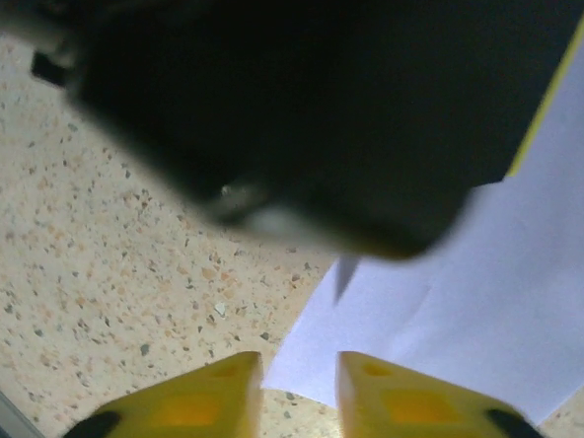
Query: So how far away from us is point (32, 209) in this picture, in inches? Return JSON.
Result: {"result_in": 6.1}
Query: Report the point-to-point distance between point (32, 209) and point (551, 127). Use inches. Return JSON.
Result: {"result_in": 7.4}
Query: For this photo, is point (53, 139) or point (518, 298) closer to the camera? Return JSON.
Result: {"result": "point (518, 298)"}
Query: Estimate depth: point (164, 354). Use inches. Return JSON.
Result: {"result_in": 5.8}
